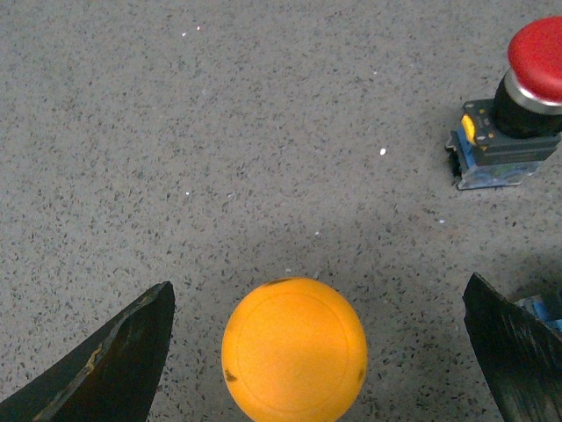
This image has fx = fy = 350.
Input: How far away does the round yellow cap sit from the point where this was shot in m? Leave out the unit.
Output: 0.088
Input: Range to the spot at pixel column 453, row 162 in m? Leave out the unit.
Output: 0.191
